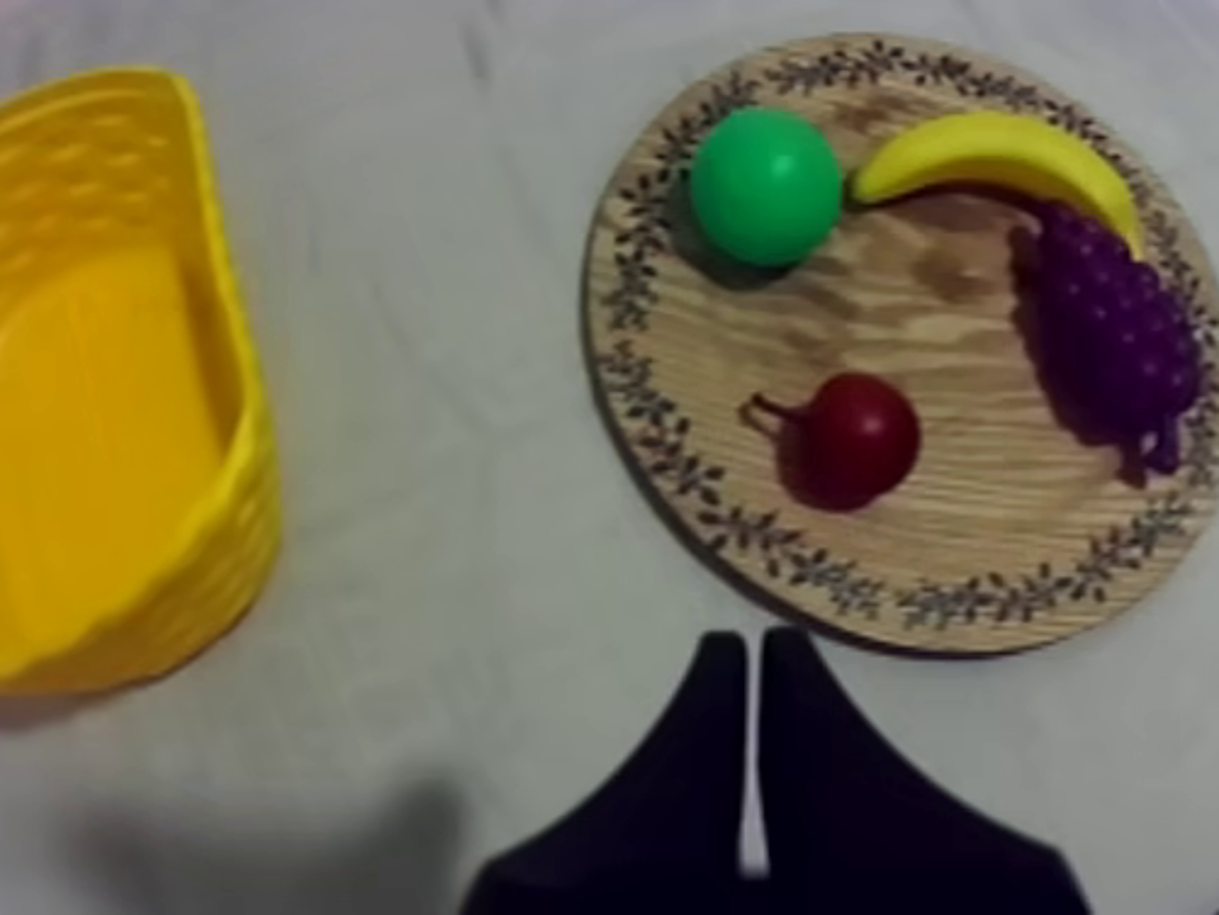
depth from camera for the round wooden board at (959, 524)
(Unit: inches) 15.4 inches or so.
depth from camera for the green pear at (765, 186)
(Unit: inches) 14.6 inches or so.
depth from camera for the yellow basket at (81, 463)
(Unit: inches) 13.6 inches or so.
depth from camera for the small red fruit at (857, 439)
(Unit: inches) 14.0 inches or so.
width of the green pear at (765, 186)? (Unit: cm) About 6.4 centimetres, judging by the image.
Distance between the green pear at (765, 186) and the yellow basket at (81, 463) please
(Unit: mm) That's roughly 324 millimetres.
